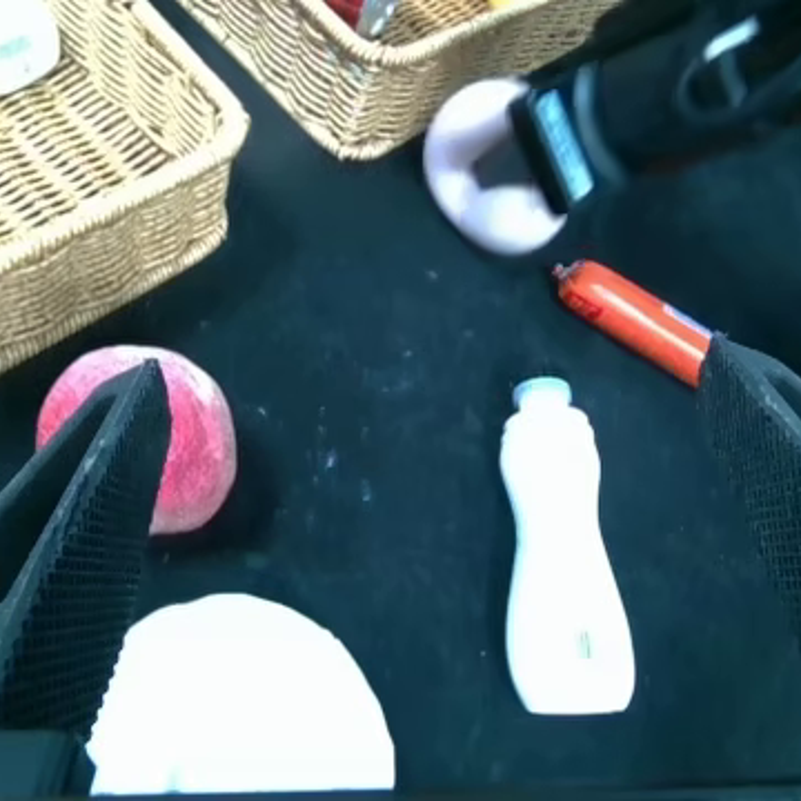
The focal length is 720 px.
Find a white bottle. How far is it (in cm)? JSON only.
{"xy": [570, 635], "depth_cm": 26.3}
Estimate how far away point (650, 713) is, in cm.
29.1
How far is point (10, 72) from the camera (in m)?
0.327
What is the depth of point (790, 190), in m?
0.485
